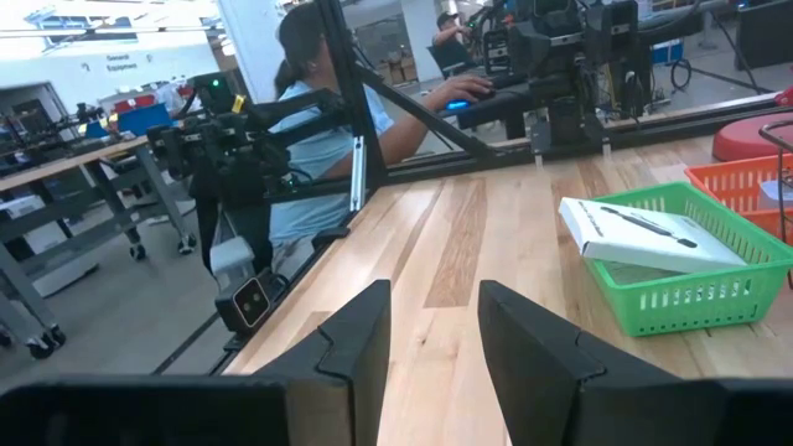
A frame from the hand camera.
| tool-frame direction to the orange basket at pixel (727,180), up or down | down |
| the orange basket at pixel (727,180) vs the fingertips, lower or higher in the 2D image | higher |
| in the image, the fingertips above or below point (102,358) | above |
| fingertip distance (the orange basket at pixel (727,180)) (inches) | 17.0 |
